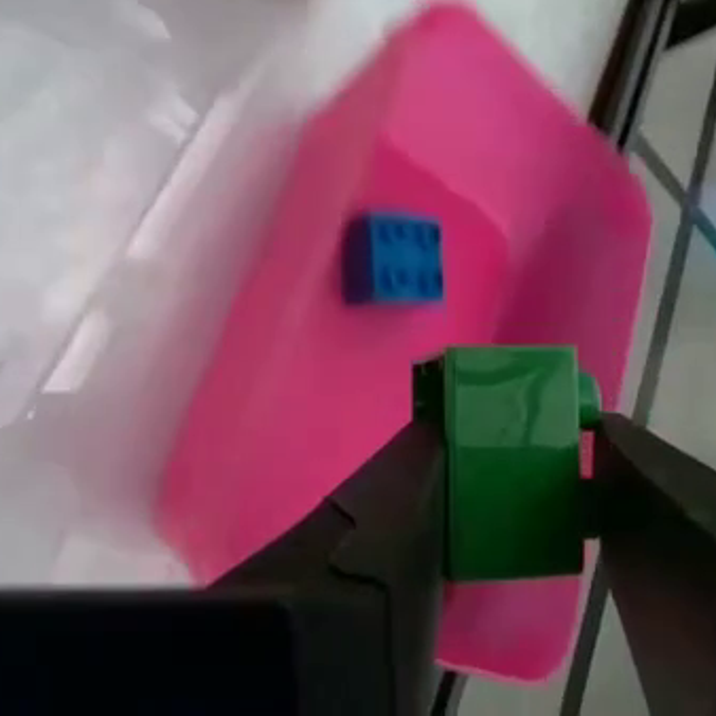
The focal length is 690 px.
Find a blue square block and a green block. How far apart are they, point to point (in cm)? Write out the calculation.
Blue square block: at (392, 240), depth: about 24.5 cm
Green block: at (515, 412), depth: about 9.6 cm
Difference across the image: about 5.1 cm
Depth difference = 24.5 - 9.6 = 14.9 cm
Total distance = sqrt(difference across the image^2 + depth difference^2) = sqrt(5.1^2 + 14.9^2) = 15.7 cm
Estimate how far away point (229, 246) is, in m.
0.229
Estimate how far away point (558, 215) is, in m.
0.286
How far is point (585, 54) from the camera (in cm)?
37.1
